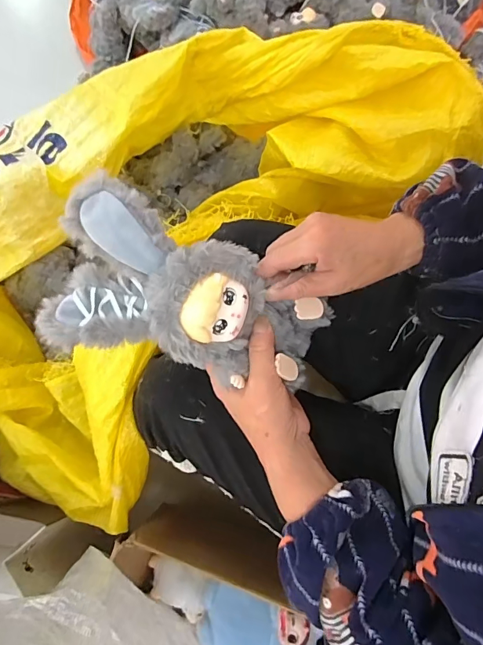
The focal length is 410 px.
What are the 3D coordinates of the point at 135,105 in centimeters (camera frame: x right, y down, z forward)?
(-15.0, -30.8, 58.4)

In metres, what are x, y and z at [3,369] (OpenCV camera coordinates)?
(-0.335, 0.067, 0.578)

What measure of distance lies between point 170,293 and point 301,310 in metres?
0.108

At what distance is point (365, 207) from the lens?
0.690 meters

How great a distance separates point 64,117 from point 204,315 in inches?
20.74

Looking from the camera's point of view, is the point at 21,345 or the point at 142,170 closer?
the point at 21,345

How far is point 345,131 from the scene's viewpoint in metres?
0.532

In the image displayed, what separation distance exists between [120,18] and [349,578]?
3.589 ft

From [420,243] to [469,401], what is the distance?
0.420 feet

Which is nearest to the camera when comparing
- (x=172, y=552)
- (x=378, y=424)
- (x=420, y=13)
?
(x=378, y=424)

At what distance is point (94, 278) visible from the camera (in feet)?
1.058

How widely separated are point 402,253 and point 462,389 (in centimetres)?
11.3

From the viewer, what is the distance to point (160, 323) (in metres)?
0.308

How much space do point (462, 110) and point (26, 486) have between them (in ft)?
2.333

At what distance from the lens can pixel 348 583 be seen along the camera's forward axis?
0.279 metres

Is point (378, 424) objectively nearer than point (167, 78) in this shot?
Yes

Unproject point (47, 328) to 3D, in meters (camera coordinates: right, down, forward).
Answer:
(-0.145, 0.004, 0.307)

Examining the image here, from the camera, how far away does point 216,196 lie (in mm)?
634

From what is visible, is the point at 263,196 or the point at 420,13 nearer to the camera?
the point at 263,196

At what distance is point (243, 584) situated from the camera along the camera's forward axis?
464mm

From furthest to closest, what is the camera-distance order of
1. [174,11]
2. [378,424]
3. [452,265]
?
[174,11]
[378,424]
[452,265]

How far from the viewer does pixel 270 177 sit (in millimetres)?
624

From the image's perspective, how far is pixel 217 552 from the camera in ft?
1.675
